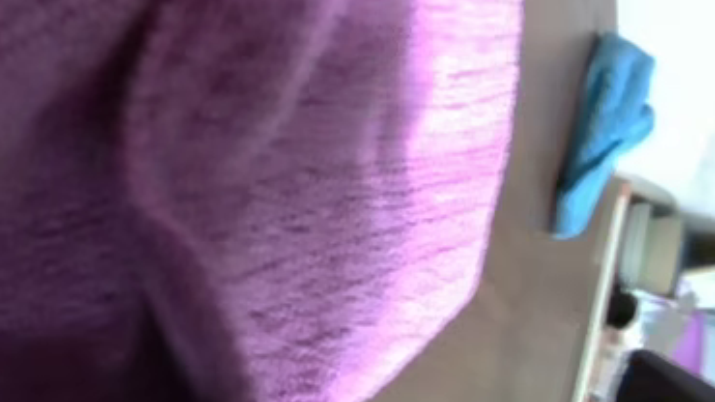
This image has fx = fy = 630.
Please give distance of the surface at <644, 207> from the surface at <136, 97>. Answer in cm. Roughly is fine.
My estimate is 140 cm.

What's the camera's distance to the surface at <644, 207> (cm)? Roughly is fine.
Its depth is about 133 cm.

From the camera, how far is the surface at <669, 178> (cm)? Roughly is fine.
The camera is 117 cm from the surface at <669, 178>.

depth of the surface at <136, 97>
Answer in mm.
Depth: 76 mm.

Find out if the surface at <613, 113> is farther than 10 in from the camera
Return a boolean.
true

